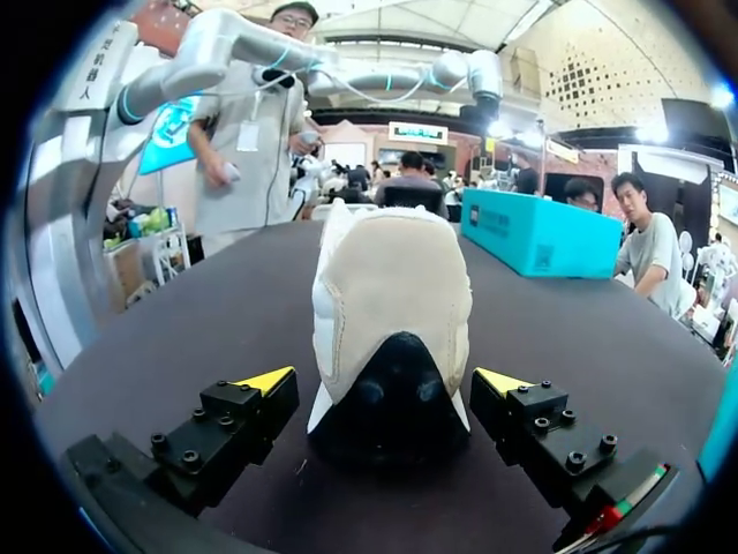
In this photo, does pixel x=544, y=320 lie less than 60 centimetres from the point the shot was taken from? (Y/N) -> Y
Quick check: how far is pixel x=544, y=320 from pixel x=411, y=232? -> Approximately 25.3 centimetres
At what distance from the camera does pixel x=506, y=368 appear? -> Approximately 17.5 centimetres
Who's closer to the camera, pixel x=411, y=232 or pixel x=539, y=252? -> Pixel x=411, y=232
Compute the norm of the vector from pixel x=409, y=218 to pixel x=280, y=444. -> Approximately 13.8 centimetres
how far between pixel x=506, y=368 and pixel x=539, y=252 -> Approximately 27.7 centimetres
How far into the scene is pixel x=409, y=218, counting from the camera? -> Approximately 8.1 centimetres
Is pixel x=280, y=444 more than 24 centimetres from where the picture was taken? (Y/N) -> N
